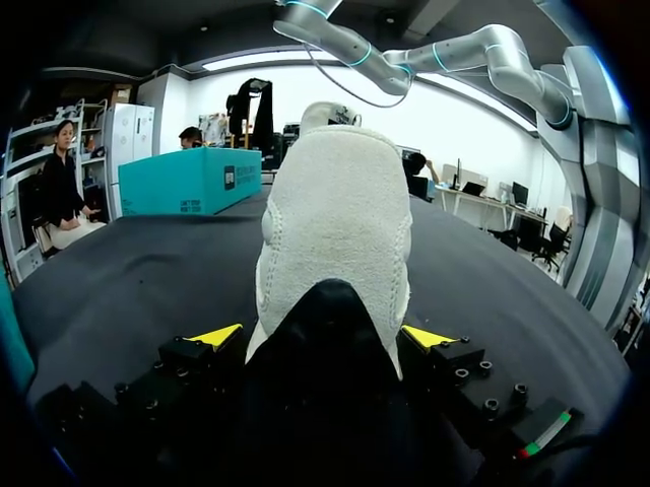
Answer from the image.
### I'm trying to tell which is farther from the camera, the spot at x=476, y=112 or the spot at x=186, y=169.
the spot at x=476, y=112

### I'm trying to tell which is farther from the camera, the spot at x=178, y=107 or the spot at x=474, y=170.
the spot at x=474, y=170

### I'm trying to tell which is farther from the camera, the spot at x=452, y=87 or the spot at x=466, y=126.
the spot at x=466, y=126

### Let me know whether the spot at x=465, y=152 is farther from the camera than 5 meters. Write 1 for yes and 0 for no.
0

